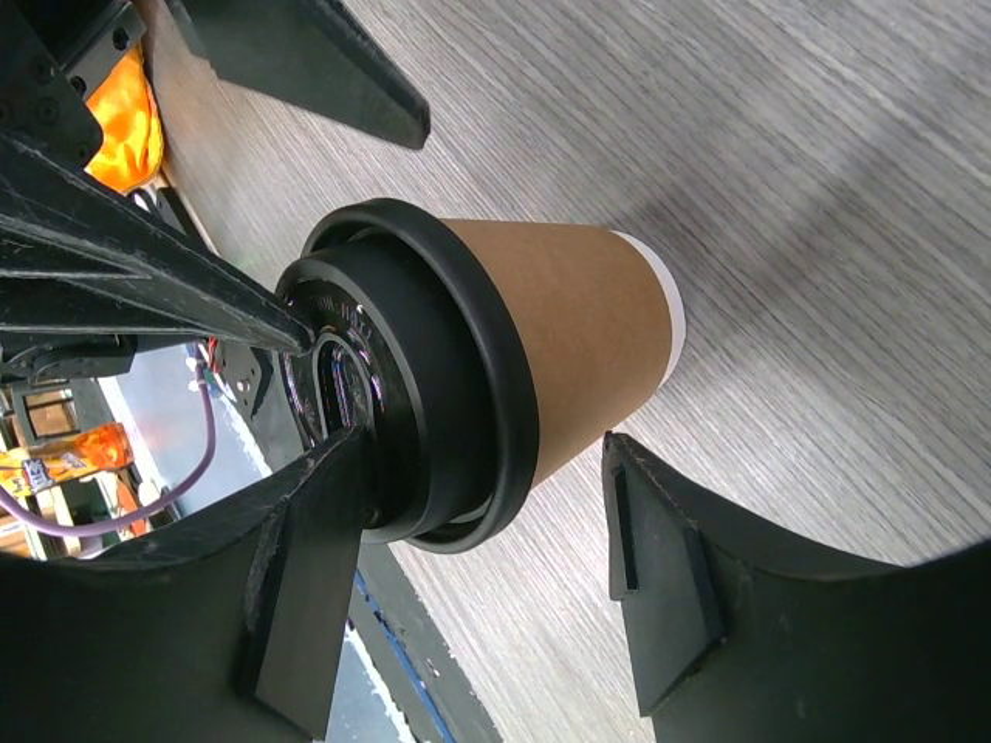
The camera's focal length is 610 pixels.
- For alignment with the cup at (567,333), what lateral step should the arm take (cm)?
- right by 1.9 centimeters
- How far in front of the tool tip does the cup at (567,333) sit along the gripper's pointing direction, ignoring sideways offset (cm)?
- 1.4 centimeters
